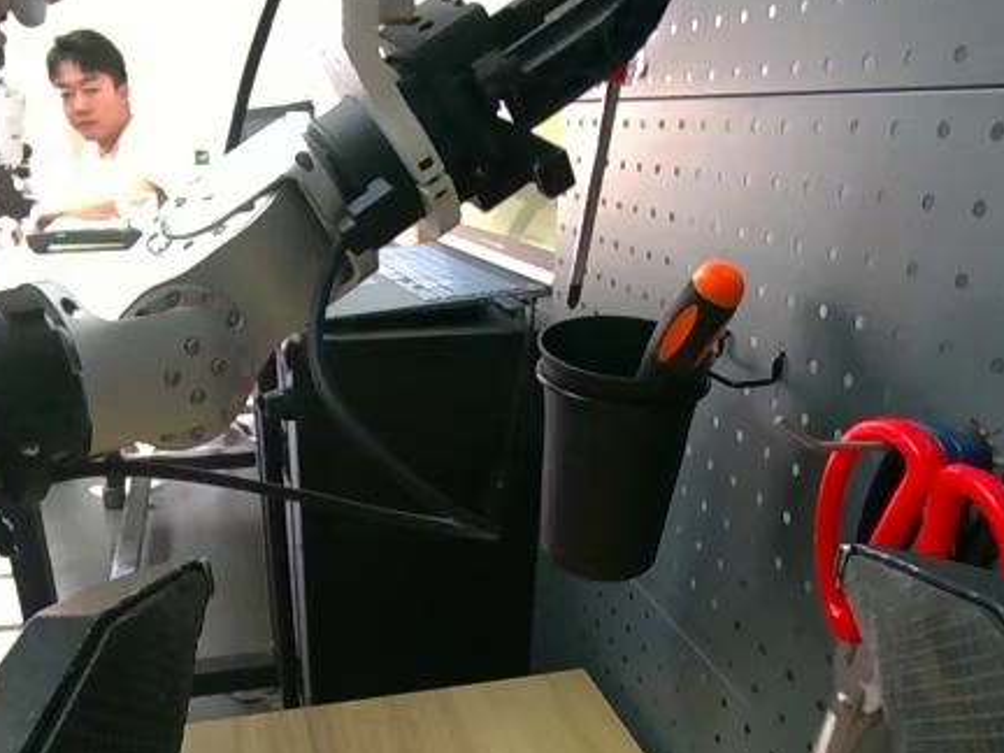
What's the minimum gripper opening that fits around the red-handled screwdriver near (682, 345)?
about 2.4 cm
So how long's the red-handled screwdriver near (682, 345)?
about 5.2 cm
Who's closer to the camera, the pegboard near (967, 252) or the black cup near (617, 426)?
the pegboard
How far off is the red-handled screwdriver near (682, 345) from whoever took this picture?
about 37.5 cm
